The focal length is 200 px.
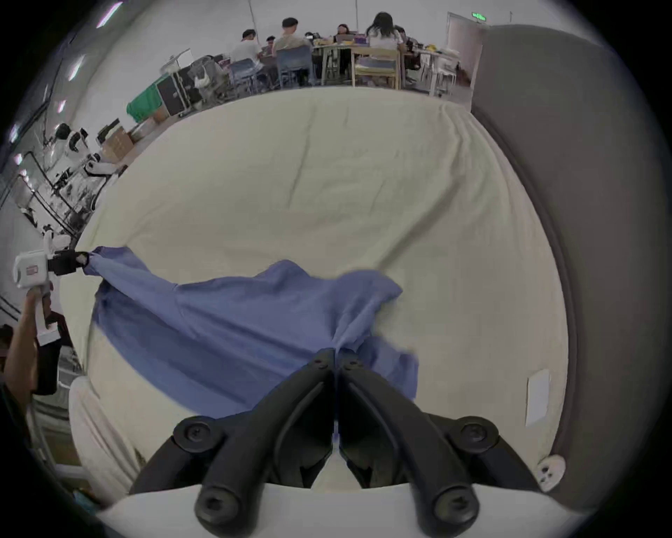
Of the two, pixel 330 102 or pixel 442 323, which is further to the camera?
pixel 330 102

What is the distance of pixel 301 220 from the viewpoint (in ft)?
1.017

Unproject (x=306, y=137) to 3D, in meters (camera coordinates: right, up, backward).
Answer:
(-0.077, 0.345, -0.444)

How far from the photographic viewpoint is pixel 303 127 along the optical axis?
47.7 centimetres

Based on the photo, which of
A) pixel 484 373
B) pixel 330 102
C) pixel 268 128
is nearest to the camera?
pixel 484 373

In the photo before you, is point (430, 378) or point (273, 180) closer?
point (430, 378)

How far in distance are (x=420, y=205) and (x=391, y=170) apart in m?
0.104

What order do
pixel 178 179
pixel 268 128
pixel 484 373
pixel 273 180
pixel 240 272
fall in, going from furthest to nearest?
pixel 268 128 > pixel 178 179 > pixel 273 180 > pixel 240 272 > pixel 484 373

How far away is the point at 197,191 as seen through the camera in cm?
38.4

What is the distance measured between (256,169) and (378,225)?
1.008 feet

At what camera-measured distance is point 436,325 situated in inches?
8.80

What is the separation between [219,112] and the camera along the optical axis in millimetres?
750

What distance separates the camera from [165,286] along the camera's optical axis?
0.273m

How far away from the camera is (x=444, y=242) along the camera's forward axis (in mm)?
276

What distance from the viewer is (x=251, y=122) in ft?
1.815

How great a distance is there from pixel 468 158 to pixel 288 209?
45.6cm

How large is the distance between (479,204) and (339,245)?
0.291 meters

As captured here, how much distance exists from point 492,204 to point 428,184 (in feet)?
0.481

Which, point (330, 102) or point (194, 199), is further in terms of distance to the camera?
point (330, 102)

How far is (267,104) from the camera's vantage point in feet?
2.177

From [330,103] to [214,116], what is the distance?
66.4 cm

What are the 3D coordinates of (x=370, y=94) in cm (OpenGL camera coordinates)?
(14.9, 76.3, -64.0)

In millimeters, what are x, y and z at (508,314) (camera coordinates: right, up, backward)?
(255, -67, -216)
